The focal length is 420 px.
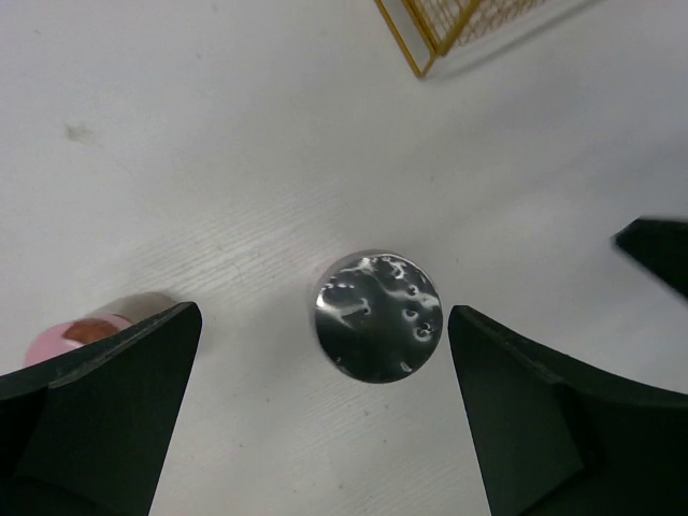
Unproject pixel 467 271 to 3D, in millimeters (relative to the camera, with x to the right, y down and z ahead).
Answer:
(102, 5, 336)

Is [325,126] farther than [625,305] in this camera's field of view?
No

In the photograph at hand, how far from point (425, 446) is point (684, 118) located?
1.154 feet

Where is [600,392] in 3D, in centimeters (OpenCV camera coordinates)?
(4.5, 2.2, 7.1)

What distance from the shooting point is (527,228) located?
0.340 metres

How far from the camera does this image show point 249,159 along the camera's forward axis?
12.59 inches

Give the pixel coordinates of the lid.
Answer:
(378, 316)

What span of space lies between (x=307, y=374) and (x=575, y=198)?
0.261 meters

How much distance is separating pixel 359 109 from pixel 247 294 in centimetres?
16.8

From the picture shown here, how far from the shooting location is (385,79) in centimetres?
33.0

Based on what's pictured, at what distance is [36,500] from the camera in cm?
7.2

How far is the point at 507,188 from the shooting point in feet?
1.112

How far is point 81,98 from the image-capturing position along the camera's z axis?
0.308m

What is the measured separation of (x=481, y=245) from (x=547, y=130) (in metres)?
0.111

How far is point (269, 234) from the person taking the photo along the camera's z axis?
0.321 metres

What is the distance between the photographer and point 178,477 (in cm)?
31.4

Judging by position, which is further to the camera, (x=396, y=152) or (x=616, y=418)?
(x=396, y=152)

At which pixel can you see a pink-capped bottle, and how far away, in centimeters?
[65, 339], 20.7 centimeters
